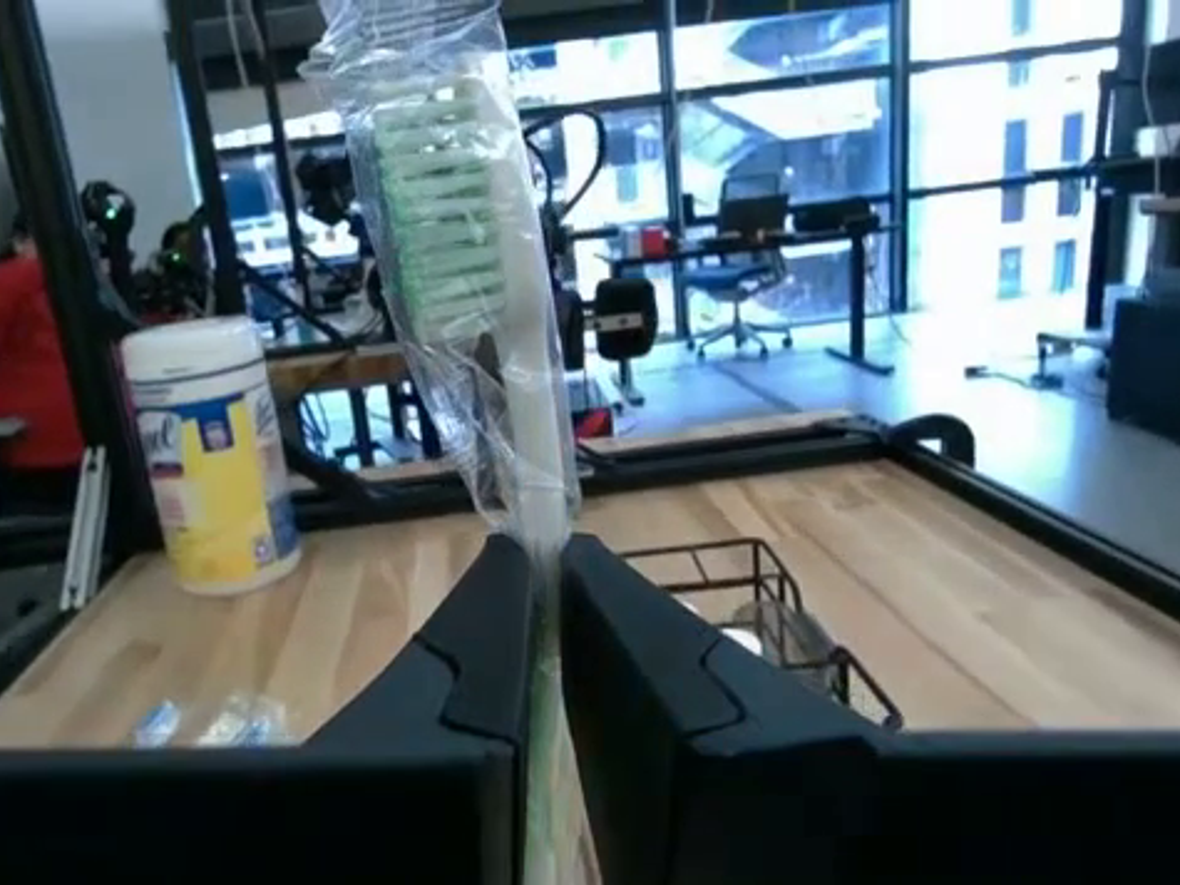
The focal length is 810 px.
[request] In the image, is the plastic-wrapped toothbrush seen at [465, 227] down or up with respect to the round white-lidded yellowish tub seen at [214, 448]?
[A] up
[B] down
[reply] [A] up
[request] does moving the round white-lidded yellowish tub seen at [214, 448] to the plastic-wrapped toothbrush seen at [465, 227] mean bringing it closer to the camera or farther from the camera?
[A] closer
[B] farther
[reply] [A] closer
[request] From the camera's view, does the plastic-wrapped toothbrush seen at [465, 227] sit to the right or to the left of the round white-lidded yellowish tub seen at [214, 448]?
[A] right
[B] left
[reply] [A] right
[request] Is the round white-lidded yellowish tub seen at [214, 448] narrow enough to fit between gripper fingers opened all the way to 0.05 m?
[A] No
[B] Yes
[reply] [A] No
